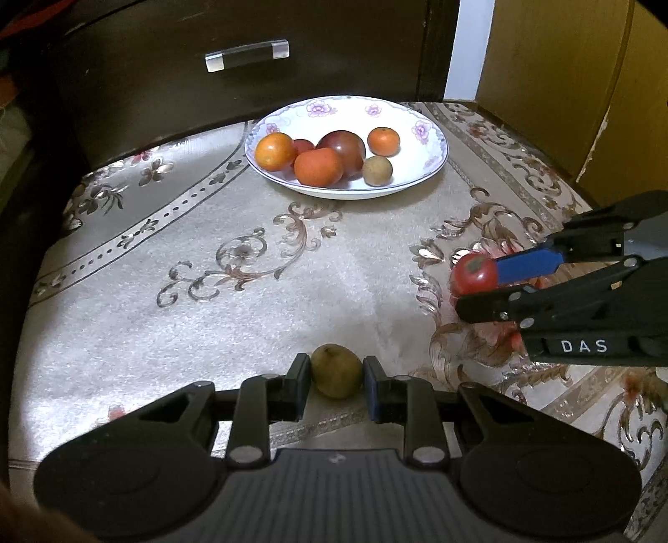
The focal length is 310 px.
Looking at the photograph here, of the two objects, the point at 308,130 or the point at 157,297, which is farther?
the point at 308,130

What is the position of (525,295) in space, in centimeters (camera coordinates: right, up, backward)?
(8.8, -0.2, -12.5)

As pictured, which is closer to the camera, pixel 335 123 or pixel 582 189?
pixel 335 123

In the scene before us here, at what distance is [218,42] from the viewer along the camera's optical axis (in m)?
0.23

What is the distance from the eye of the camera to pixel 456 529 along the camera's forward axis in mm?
37

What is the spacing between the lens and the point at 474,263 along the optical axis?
0.17 meters

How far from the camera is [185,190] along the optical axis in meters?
0.26

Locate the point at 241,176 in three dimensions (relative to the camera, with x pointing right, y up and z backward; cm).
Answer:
(-8.7, 10.5, -26.5)

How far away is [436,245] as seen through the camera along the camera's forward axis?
0.709ft

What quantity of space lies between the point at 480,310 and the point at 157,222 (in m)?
0.25

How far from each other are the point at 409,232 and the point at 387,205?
33 mm

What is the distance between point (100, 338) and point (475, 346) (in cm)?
24.5

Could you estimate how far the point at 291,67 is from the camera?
11.14 inches

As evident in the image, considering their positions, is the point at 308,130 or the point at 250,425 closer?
the point at 250,425

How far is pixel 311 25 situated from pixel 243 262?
0.27 meters

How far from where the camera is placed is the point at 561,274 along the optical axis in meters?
0.20

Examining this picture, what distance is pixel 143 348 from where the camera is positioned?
166mm
